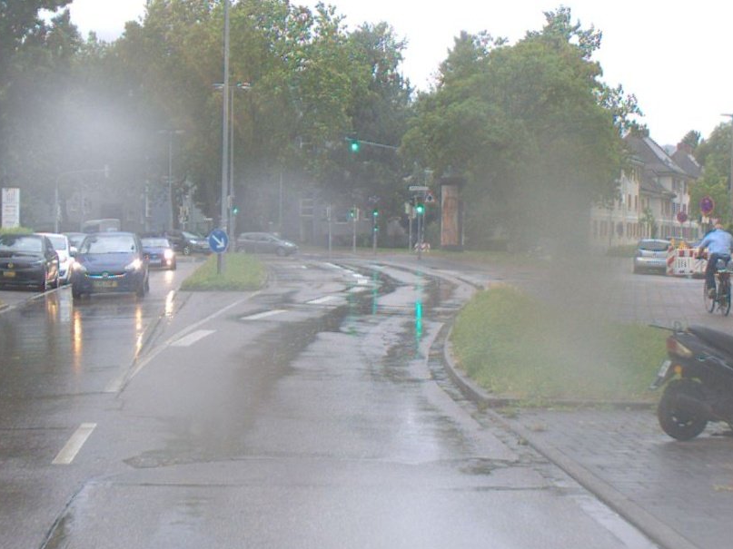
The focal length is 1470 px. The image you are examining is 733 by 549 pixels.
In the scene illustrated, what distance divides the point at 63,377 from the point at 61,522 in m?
7.56

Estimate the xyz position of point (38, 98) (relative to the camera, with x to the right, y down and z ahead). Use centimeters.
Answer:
(-1296, -663, 5715)

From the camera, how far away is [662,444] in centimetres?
1101

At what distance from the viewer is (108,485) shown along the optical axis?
9.03 m

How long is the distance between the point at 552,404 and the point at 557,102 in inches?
2397

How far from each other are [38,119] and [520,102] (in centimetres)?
2425

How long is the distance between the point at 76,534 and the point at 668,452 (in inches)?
188

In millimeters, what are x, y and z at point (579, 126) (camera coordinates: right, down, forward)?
(10608, -7058, 73892)

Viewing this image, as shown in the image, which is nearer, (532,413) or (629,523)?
(629,523)

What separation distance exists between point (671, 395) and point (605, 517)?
3195mm

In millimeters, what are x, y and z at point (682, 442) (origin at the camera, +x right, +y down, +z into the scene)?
(2364, 1196, 11179)

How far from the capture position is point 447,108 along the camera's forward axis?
74750 mm

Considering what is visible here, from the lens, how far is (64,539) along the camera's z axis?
7364 mm

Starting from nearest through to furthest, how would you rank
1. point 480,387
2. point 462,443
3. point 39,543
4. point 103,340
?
1. point 39,543
2. point 462,443
3. point 480,387
4. point 103,340

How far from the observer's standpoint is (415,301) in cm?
7827

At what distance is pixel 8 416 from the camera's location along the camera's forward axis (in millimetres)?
12089

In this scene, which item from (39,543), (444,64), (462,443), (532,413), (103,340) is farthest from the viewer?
(444,64)

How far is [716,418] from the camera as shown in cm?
1128

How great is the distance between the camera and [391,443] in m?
10.9

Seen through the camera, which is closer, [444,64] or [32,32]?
[32,32]

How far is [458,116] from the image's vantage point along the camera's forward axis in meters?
69.8

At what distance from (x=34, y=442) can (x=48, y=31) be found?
49995mm
